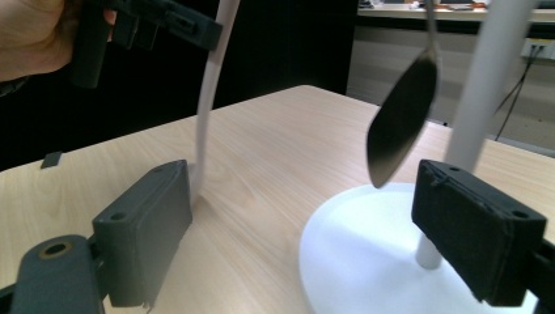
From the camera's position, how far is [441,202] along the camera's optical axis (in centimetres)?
8.4

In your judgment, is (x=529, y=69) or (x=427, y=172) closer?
(x=427, y=172)

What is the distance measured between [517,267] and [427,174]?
1.29 inches

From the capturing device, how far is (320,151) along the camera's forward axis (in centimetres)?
40.1

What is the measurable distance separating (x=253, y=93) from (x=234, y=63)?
0.689 ft

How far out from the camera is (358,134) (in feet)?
1.455

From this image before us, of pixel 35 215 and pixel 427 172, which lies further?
pixel 35 215

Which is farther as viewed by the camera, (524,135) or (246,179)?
(524,135)

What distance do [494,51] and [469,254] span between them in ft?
0.387

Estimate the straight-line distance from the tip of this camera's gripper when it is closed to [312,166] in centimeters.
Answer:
25.9

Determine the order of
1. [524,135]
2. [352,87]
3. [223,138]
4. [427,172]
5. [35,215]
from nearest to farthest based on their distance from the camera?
1. [427,172]
2. [35,215]
3. [223,138]
4. [524,135]
5. [352,87]

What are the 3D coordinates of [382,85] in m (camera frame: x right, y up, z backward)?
(0.587, 0.393, -1.558)

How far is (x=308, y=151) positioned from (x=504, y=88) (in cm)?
26.7

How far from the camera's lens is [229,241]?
265 mm

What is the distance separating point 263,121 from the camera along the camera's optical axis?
0.506 meters

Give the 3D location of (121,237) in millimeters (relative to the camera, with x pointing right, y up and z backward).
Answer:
(-34, -18, -62)

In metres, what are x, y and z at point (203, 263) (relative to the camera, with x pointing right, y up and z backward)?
(-0.063, -0.092, -0.244)

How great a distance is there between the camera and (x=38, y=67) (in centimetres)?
24.4

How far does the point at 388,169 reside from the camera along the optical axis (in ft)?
0.514

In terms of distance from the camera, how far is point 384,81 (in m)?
1.545

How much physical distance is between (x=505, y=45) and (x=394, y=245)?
0.165m

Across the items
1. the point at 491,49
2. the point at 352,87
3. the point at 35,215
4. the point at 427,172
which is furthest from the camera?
the point at 352,87

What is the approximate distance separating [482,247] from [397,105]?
12.7 cm

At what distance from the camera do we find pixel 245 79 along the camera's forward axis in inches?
58.91

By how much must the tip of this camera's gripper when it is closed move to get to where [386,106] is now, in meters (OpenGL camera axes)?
(0.068, 0.043, -0.084)

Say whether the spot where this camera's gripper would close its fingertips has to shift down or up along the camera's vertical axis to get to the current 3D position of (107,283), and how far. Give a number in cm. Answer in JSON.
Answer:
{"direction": "down", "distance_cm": 2.1}

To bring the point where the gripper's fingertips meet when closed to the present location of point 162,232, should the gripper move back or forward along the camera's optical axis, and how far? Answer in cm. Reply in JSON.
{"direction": "back", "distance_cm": 3.6}
